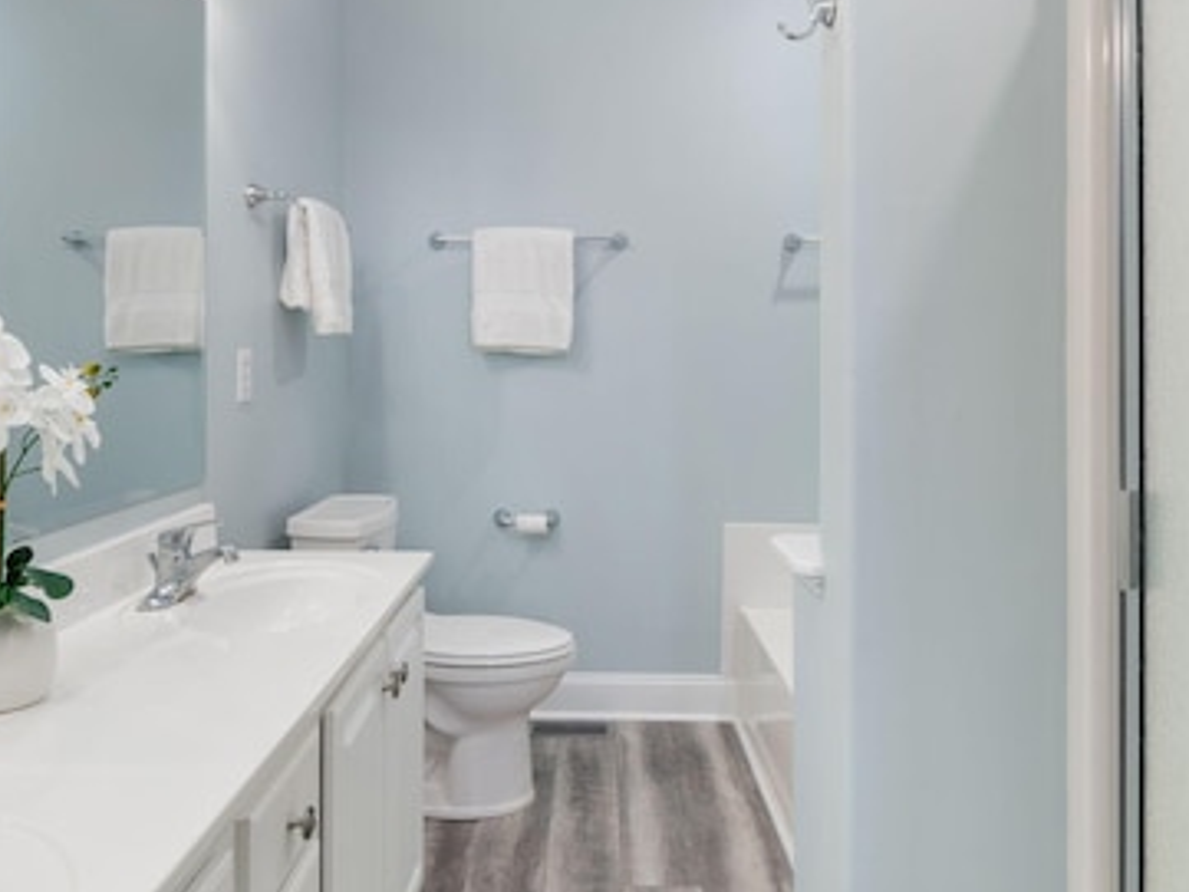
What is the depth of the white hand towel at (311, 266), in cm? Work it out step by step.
Edges: (316, 199), (315, 334)
Physical size ≈ 35.5 cm
Apparent size = √((316 - 315)² + (334 - 199)²) = 135 px
Focal length ≈ 830 px
Depth = focal length × physical size / apparent size = 830 × 35.5 / 135 = 218.3 cm
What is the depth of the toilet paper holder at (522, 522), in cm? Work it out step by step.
Edges: (492, 522), (560, 523)
Physical size ≈ 22.4 cm
Apparent size = √((560 - 492)² + (523 - 522)²) = 68 px
Depth = focal length × physical size / apparent size = 830 × 22.4 / 68 = 273.4 cm
